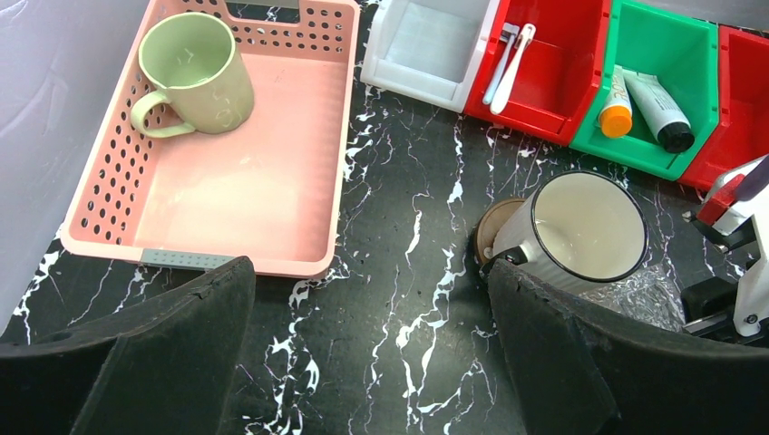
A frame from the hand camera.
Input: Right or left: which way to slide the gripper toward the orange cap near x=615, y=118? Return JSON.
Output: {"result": "right"}
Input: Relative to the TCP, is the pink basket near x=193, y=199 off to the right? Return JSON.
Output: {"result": false}
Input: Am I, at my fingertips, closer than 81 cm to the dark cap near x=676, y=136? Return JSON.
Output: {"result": true}
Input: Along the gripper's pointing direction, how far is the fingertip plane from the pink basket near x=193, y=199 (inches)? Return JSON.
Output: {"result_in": 7.5}
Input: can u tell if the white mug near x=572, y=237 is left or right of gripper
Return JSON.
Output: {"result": "right"}
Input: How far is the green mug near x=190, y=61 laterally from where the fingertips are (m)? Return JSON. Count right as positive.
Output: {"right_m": -0.188}
